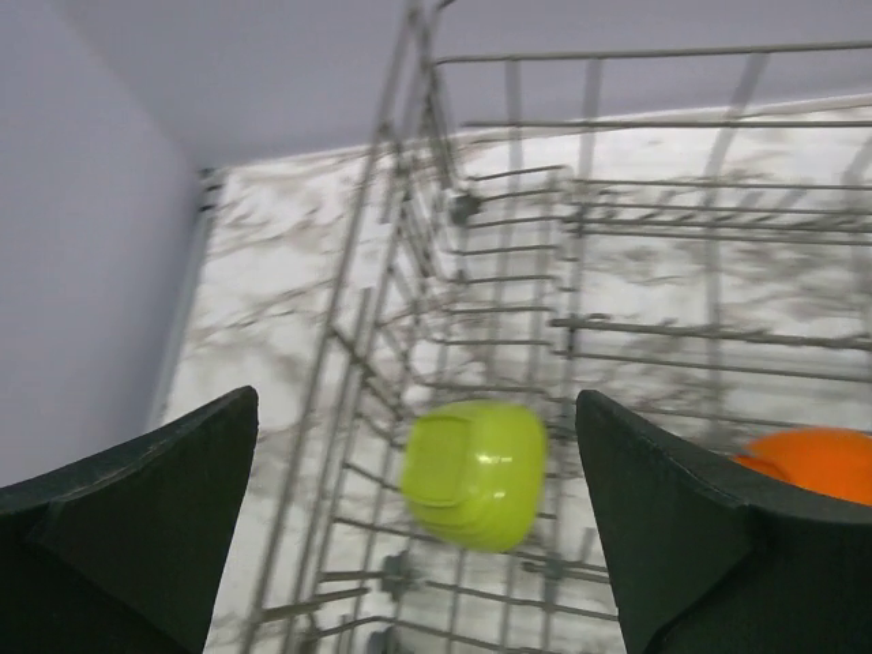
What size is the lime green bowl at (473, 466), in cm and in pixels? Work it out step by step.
Real span: about 9.1 cm
Edge pixels: (461, 544), (485, 401)
Span in the image = sqrt((485 - 461)^2 + (544 - 401)^2) = 145 px
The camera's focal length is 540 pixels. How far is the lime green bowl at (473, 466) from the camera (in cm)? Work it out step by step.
Depth = focal length * real span / span in the image = 540 * 9.1 / 145 = 33.9 cm
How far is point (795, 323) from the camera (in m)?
0.443
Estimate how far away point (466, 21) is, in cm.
48.2
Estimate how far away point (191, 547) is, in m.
0.108
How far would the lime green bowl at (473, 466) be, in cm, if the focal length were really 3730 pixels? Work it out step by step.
Depth = focal length * real span / span in the image = 3730 * 9.1 / 145 = 234.1 cm
